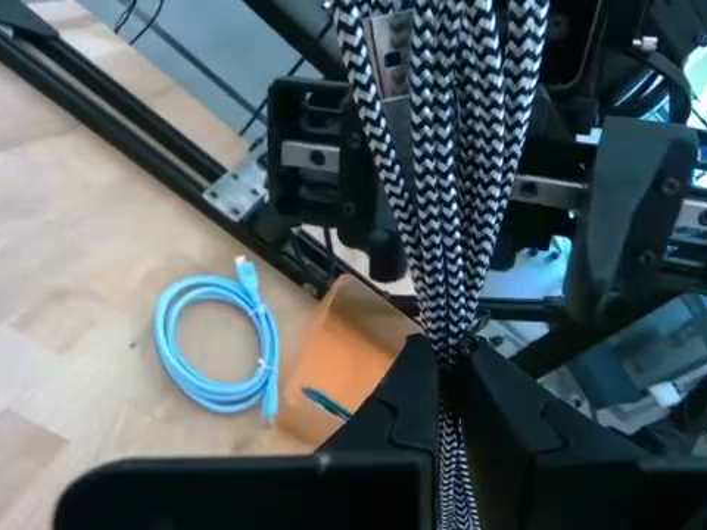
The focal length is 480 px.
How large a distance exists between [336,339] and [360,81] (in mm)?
518

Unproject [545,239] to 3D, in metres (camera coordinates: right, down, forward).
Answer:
(0.077, -0.010, 0.184)

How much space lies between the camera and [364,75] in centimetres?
8.4

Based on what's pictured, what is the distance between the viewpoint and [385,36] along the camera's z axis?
83 mm

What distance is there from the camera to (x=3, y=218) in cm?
44.1

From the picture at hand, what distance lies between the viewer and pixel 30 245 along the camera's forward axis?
1.446 ft

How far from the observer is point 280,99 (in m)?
0.190

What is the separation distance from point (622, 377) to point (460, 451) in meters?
2.480

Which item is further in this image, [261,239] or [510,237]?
[261,239]

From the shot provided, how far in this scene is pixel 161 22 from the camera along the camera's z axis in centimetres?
232.6

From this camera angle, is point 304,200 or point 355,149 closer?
point 355,149

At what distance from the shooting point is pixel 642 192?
0.132 metres

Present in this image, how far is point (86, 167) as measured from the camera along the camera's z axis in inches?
20.68

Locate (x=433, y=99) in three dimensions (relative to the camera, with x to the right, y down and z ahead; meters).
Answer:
(0.014, -0.029, 0.081)

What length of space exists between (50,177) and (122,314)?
161 mm

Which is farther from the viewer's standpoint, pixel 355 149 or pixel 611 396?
pixel 611 396

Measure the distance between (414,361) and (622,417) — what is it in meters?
2.476

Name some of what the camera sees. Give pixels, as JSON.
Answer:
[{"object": "bundled cable", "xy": [444, 301]}]
